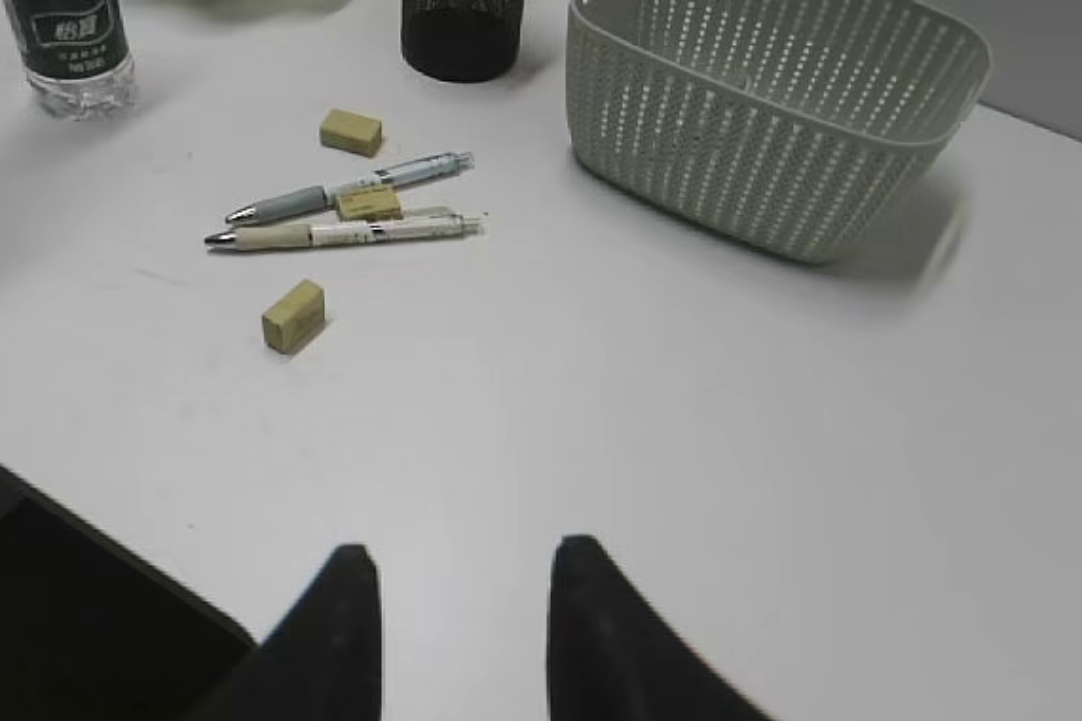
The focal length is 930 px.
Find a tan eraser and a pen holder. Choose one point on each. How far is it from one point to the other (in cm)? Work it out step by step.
Tan eraser: at (295, 317), depth: about 43.4 cm
Pen holder: at (456, 38), depth: about 57.4 cm
Difference across the image: about 20.0 cm
Depth difference = 57.4 - 43.4 = 14.0 cm
Total distance = sqrt(difference across the image^2 + depth difference^2) = sqrt(20.0^2 + 14.0^2) = 24.4 cm
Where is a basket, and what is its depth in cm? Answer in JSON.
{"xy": [771, 122], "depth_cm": 44.7}
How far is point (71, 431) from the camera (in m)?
0.410
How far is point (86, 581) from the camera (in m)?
1.130
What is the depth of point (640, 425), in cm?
43.2
